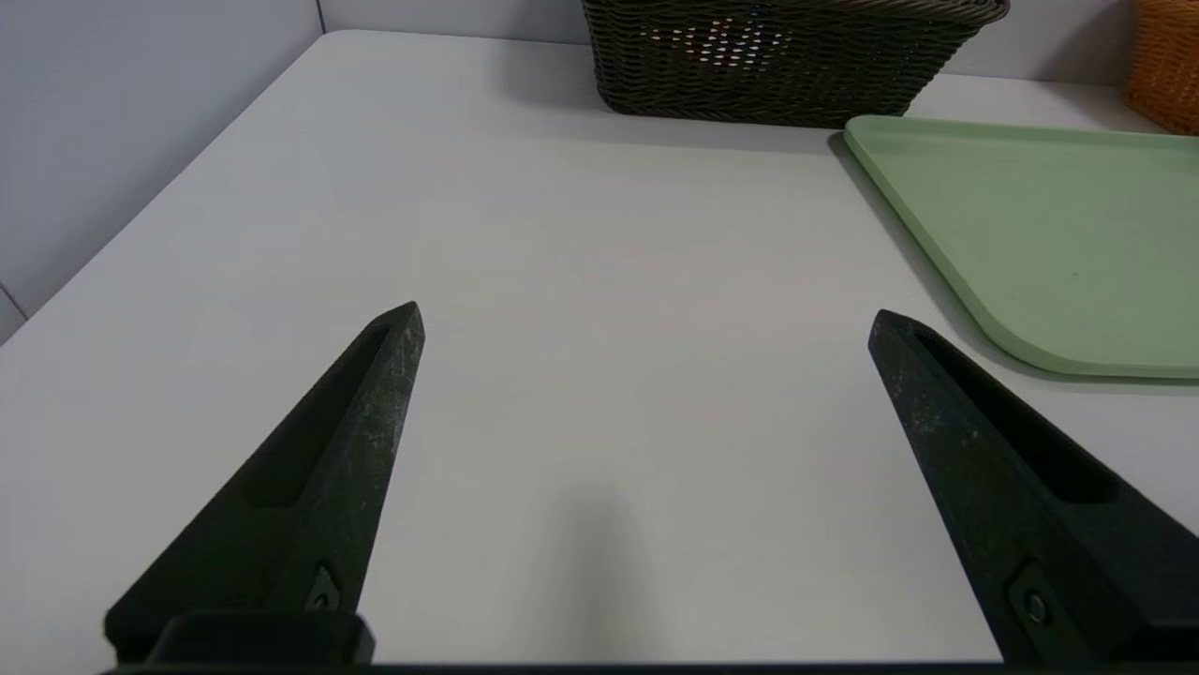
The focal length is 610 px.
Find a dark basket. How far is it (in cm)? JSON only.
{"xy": [777, 65], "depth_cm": 41.5}
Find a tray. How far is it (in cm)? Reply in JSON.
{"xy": [1049, 226], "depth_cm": 36.1}
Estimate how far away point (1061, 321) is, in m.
0.29
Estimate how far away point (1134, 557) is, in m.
0.07
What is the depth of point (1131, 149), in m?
0.46
